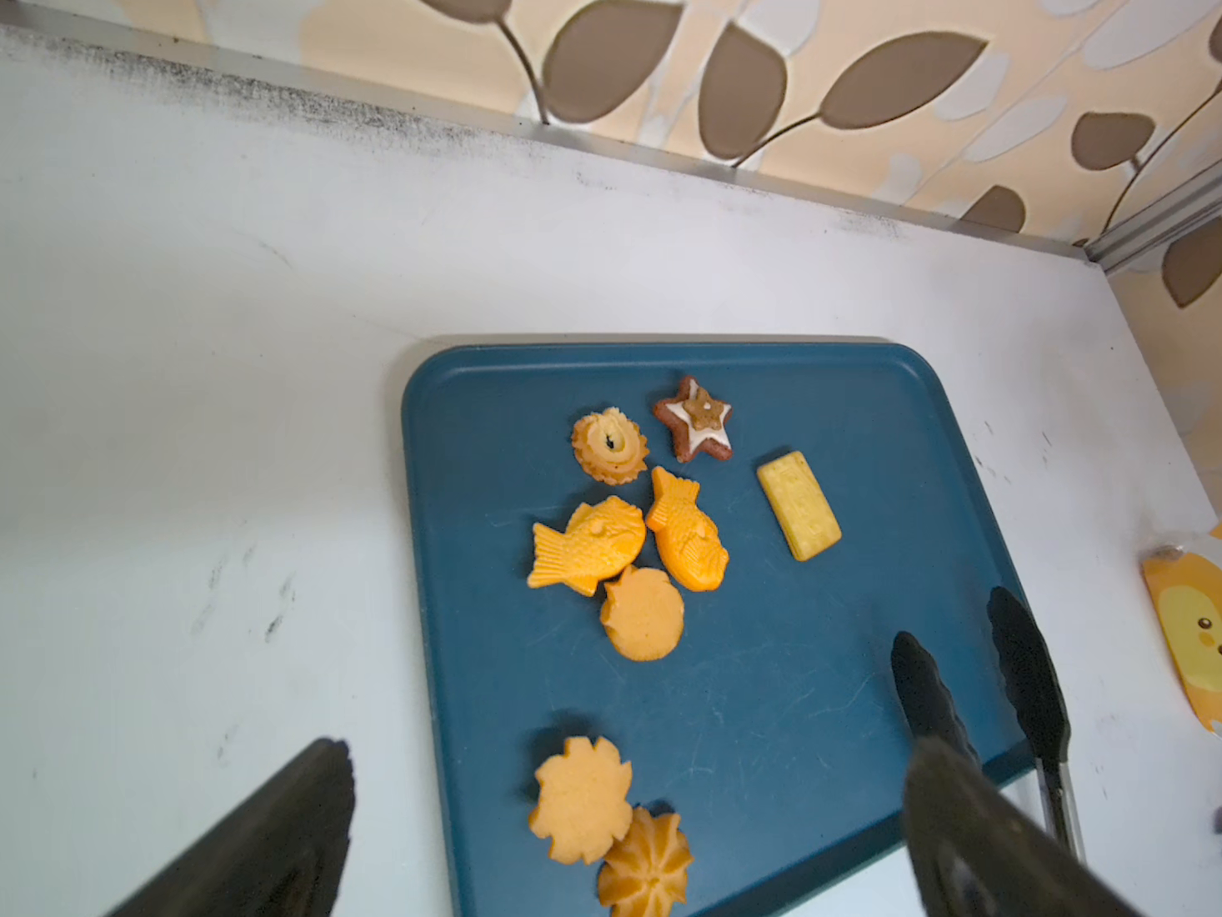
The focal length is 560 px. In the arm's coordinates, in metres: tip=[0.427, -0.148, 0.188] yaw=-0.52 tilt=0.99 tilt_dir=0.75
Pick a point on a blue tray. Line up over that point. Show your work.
Blue tray: pixel (783, 689)
Where the gripper would land: (466, 752)
Gap right in the image: about 0.158 m
Gap up in the image: about 0.026 m
Image right, in the arm's axes = (cos(yaw), sin(yaw)) = (cos(-0.52), sin(-0.52)) = (0.868, -0.497)
Image up, in the arm's axes = (-sin(yaw), cos(yaw)) = (0.497, 0.868)
Move = gap right * image right + gap up * image up = 0.158 * (0.868, -0.497) + 0.026 * (0.497, 0.868) = (0.150, -0.056) m
Target = tip + move = (0.427, -0.148) + (0.150, -0.056) = (0.577, -0.204) m
Length of the move = sqrt(0.150^2 + (-0.056)^2) = 0.160 m
Lined up before moving (within 0.02 m)? 0.160 >= 0.02, so no
